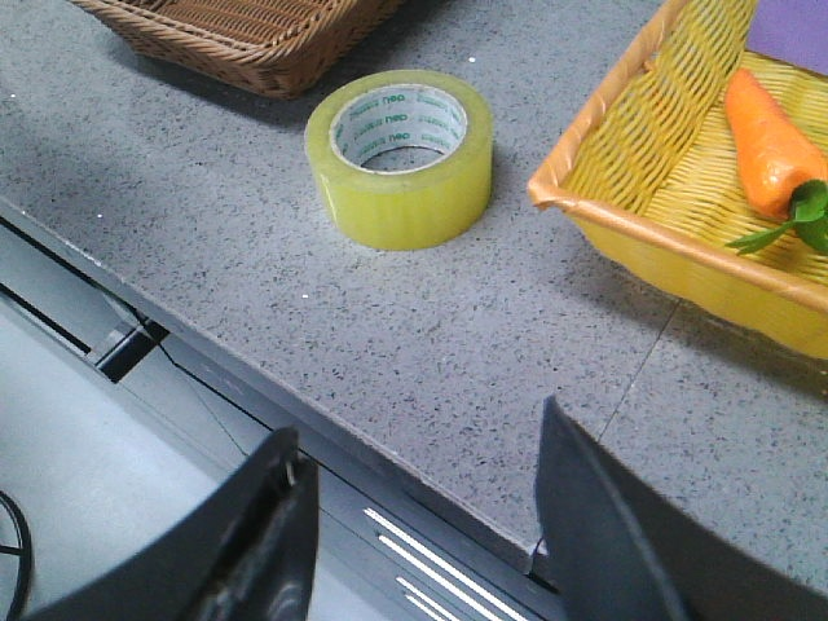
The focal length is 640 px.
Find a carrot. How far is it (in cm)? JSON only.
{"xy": [783, 168], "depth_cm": 32.4}
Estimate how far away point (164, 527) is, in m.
1.139
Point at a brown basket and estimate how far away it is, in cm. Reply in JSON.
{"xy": [268, 48], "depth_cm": 40.7}
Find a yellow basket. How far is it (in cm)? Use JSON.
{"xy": [642, 167], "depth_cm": 35.9}
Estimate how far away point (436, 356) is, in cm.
33.7
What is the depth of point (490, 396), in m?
0.320
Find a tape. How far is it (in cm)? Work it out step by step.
Position in the image: (412, 207)
Edges: (309, 159), (490, 159)
Size in the image = 490 - 309 = 181 px
Physical size ≈ 10.5 cm
Distance = focal length × physical size / size in the image = 640 × 10.5 / 181 = 37.1 cm
